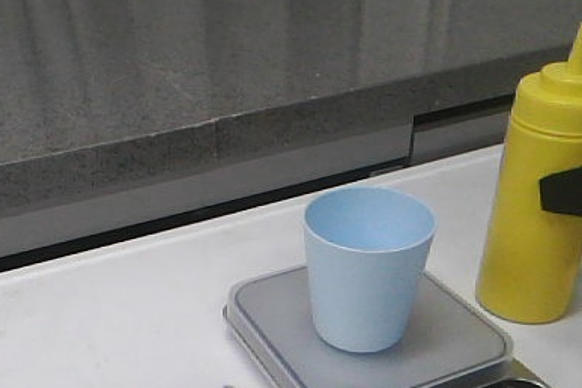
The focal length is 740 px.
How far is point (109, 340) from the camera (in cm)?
53.9
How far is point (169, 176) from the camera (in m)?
0.643
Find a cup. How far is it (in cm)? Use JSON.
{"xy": [367, 268], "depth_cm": 40.4}
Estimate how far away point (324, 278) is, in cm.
42.7
